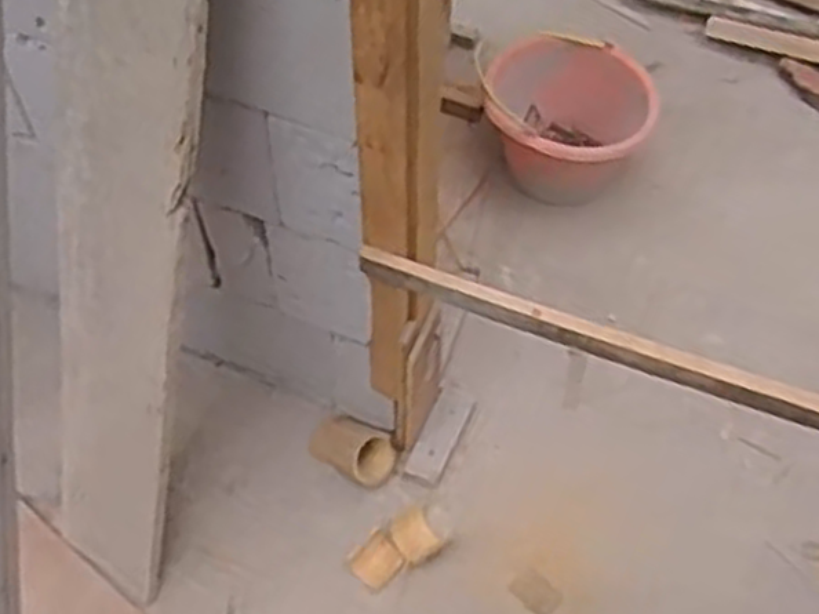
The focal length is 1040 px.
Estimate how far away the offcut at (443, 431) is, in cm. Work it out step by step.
Edge pixels: (463, 392), (416, 481)
Actual size ≈ 14.4 cm
Size in pixels = √((463 − 416)² + (481 − 392)²) = 101 px
Depth = focal length × actual size ÷ size in pixels = 1040 × 14.4 ÷ 101 = 148.3 cm
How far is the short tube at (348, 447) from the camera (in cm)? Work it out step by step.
Edge pixels: (317, 425), (392, 472)
Actual size ≈ 12.3 cm
Size in pixels = √((392 − 317)² + (472 − 425)²) = 89 px
Depth = focal length × actual size ÷ size in pixels = 1040 × 12.3 ÷ 89 = 143.7 cm
